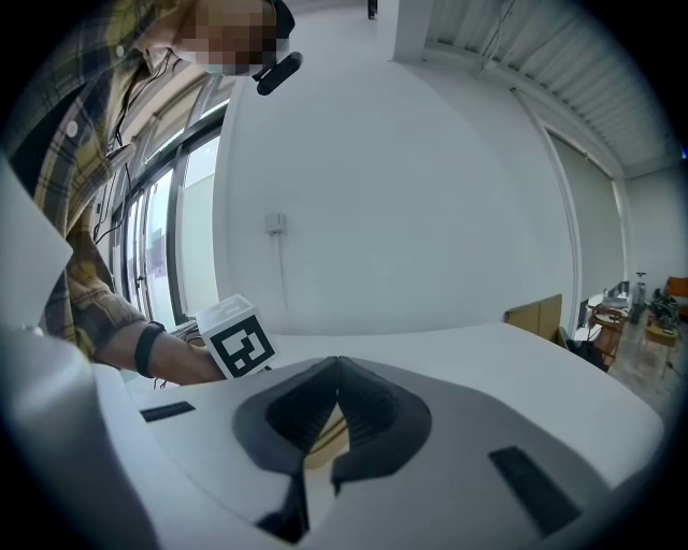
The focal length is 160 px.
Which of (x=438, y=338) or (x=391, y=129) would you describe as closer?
(x=438, y=338)

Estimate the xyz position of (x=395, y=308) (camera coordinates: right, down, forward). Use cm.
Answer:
(22.0, 13.7, 65.5)

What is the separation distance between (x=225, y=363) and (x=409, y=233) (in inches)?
27.42

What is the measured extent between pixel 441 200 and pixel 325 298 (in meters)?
0.672

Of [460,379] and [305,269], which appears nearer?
[460,379]

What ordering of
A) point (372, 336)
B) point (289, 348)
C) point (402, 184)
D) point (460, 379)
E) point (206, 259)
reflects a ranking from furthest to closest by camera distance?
point (206, 259)
point (402, 184)
point (372, 336)
point (289, 348)
point (460, 379)

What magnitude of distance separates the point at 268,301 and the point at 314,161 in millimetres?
685

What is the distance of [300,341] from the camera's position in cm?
58.5

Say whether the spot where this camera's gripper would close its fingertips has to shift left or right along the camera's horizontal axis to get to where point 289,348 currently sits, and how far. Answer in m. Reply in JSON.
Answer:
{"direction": "left", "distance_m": 0.175}

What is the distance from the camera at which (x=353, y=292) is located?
670 mm

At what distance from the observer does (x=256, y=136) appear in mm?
671

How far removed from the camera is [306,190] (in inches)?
26.31

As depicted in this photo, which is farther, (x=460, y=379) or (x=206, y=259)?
(x=206, y=259)

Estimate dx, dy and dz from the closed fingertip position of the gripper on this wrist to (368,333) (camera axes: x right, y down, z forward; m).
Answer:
(0.117, 0.193, 0.561)

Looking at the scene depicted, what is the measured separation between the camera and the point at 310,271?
686 mm

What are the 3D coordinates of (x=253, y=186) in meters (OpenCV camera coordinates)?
(-0.444, -0.448, 0.689)

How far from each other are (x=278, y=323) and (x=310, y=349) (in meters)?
0.277

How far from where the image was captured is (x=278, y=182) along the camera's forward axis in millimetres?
677

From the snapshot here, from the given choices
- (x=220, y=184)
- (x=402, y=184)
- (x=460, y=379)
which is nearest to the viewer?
(x=460, y=379)

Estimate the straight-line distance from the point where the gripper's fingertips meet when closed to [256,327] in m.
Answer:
0.098

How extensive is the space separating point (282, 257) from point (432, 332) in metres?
0.675

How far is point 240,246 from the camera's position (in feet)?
2.330

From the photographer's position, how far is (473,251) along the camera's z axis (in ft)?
2.011

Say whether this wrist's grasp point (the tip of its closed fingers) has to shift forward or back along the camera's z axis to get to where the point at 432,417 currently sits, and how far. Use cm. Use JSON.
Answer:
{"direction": "back", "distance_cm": 6.3}

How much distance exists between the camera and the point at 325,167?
65.4 cm

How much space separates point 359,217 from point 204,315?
0.624 metres

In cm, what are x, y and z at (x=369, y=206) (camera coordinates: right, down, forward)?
(11.3, -29.3, 64.8)
